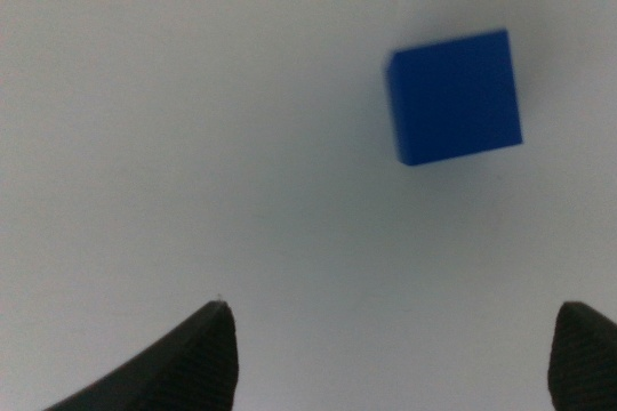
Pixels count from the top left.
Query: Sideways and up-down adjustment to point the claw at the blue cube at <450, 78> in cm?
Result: 2.6 cm right, then 4.7 cm up.
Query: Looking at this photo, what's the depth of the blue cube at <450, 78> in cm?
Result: 20.0 cm.
